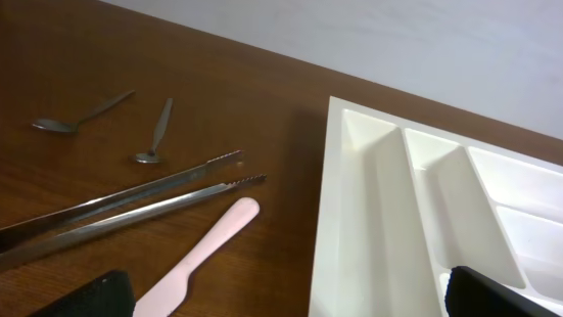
Prompt: Which sits in front relative to the camera, the point at (469, 272) or the point at (400, 163)?
Response: point at (469, 272)

Prompt: From where this photo was taken, how far away is the point at (387, 10), in inches? Just the number.
Response: 20.9

Prompt: How far does the point at (469, 272) sit from the point at (191, 129), in inches? Just the number.
Response: 13.3

